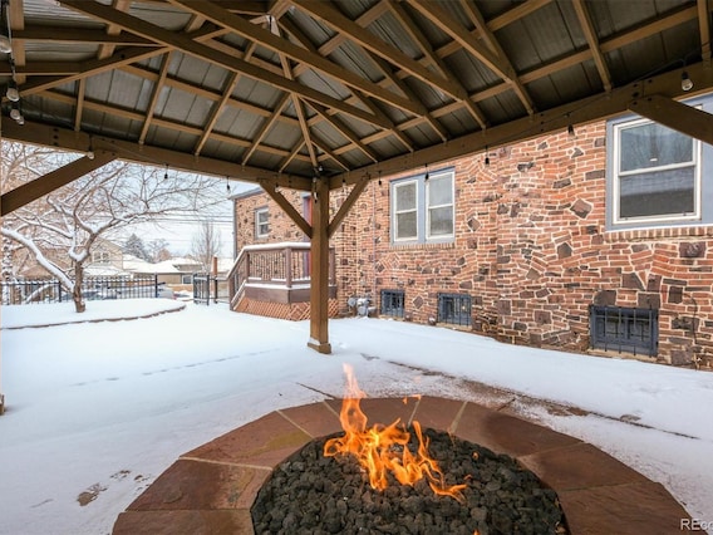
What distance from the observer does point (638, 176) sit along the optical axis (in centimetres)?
496

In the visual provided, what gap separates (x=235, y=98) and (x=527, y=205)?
4.68m

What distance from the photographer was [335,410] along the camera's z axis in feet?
9.90

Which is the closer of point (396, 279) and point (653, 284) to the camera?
point (653, 284)

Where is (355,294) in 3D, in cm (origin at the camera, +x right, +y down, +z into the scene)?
(-1, 70, 917)

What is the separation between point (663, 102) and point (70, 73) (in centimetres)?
453

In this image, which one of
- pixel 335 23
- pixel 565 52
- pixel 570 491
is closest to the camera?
pixel 570 491

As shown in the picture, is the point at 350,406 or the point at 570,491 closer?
the point at 570,491

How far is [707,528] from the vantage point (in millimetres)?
1751

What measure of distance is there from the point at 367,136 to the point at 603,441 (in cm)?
387

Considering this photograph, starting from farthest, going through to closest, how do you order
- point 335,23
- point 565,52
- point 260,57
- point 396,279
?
1. point 396,279
2. point 260,57
3. point 565,52
4. point 335,23

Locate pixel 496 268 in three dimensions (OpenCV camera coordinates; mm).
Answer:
(2556, 11, 6435)

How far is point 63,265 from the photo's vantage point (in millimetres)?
15351

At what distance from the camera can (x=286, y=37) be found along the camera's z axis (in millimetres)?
3383

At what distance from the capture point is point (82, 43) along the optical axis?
258 cm

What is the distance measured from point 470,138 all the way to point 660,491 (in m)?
3.27

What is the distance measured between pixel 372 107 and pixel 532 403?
3430 mm

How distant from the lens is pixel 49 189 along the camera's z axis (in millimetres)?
3518

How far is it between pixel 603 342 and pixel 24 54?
7212mm

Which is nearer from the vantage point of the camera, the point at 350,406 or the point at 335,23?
the point at 335,23

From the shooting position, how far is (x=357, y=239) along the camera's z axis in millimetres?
9203

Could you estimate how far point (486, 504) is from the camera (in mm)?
1837

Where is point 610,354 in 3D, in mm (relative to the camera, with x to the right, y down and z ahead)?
(3723, 1275, 5148)
